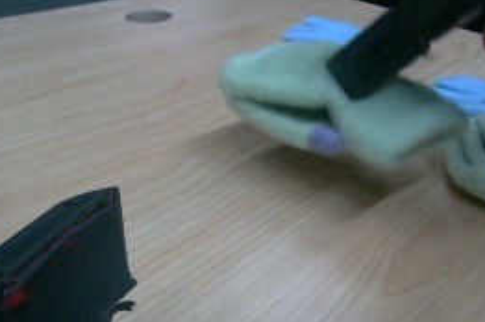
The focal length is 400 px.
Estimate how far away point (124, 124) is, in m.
0.259
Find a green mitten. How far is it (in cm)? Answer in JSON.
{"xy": [282, 89], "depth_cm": 19.4}
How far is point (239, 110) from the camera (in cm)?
20.9
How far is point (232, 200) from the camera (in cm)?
20.5
